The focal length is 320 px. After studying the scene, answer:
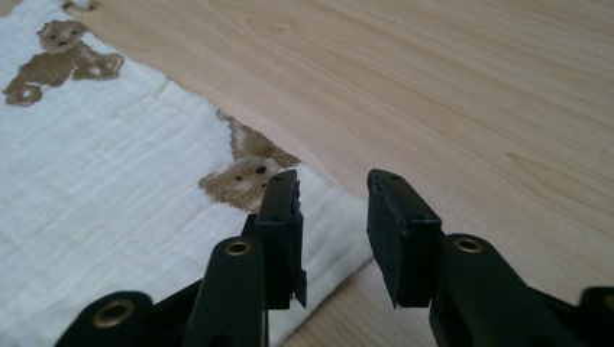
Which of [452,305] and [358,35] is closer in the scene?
[452,305]

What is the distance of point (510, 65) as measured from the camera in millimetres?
188

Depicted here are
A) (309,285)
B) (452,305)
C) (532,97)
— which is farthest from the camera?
(532,97)

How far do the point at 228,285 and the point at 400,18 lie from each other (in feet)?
0.703

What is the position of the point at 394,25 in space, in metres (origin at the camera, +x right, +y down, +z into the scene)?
(0.059, -0.099, 0.209)

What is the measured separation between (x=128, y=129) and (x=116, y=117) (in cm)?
1.2

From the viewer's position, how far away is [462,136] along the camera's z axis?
164mm

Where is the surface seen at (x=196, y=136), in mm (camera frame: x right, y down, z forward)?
(-59, -20, 169)

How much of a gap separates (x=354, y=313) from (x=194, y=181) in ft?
0.312

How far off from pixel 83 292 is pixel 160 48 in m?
0.152

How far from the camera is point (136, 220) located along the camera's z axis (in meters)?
0.146

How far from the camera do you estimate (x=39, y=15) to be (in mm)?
226

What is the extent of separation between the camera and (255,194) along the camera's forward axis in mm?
151

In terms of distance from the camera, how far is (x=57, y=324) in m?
0.125

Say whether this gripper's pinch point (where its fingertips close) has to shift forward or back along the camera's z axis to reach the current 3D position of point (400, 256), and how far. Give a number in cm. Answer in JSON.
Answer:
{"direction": "back", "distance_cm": 4.0}

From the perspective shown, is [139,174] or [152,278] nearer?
[152,278]

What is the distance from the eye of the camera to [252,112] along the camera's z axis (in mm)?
176

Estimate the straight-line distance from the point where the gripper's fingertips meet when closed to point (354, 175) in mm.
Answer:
45

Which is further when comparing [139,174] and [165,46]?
[165,46]

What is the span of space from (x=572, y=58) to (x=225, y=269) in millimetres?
235

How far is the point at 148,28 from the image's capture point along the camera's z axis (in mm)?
215

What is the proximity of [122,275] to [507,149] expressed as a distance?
0.191m

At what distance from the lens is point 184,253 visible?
13.7 cm

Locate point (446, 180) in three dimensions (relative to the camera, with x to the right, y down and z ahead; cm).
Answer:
(6.8, 0.3, 15.2)

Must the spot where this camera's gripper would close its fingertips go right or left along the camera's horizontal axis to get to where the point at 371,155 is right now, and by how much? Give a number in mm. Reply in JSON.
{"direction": "right", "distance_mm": 24}

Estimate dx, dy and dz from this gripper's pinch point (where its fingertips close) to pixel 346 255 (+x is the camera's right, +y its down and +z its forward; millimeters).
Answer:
(9, 29, 23)

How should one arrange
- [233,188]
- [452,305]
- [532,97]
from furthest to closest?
1. [532,97]
2. [233,188]
3. [452,305]
